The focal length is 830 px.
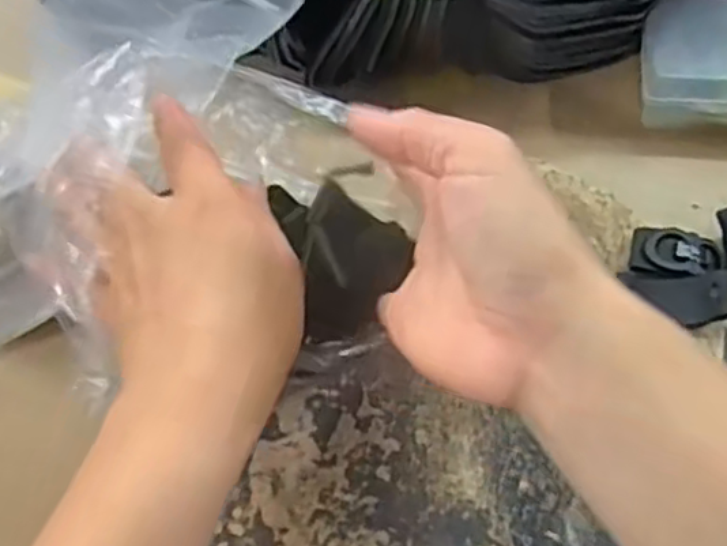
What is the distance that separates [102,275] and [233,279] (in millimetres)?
58

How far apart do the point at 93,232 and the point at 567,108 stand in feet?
0.960

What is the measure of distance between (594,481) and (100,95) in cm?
22.7

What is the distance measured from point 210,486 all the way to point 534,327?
12.2 centimetres

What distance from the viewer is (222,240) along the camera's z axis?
0.312 metres

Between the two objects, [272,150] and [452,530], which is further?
[272,150]

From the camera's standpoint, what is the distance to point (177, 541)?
279 millimetres

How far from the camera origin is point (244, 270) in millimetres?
309

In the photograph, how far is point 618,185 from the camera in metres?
0.467

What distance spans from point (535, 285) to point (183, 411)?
125 mm

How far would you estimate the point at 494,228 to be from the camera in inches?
9.43

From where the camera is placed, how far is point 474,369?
0.255m

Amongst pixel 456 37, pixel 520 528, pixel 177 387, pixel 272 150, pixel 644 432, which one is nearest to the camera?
pixel 644 432

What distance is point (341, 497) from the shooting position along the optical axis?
0.389m

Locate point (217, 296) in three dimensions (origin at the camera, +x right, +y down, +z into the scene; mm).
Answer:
(-51, 8, 300)

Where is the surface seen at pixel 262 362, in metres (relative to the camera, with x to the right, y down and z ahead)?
(-0.036, 0.032, 0.302)

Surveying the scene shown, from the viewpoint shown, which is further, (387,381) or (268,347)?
(387,381)

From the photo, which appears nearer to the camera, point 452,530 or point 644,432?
point 644,432

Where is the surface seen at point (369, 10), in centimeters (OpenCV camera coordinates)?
(0.4, -14.4, 46.0)

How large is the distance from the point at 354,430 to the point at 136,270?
0.140m

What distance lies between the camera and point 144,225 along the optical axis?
12.64 inches

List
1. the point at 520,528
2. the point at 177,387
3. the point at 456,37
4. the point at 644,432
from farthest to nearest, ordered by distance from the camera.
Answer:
the point at 456,37 → the point at 520,528 → the point at 177,387 → the point at 644,432

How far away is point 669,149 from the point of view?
47.5 centimetres
